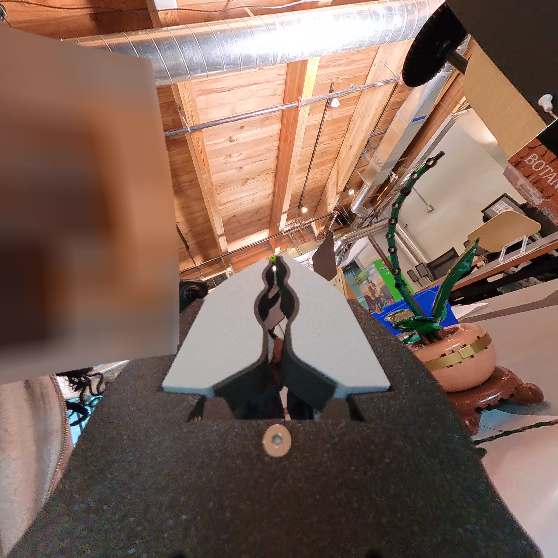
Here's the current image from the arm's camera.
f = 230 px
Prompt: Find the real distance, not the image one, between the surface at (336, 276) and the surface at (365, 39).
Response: 202cm

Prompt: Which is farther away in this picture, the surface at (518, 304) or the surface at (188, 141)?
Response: the surface at (188, 141)

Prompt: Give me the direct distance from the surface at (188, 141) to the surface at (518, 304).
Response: 302cm

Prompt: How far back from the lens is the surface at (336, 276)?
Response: 117cm

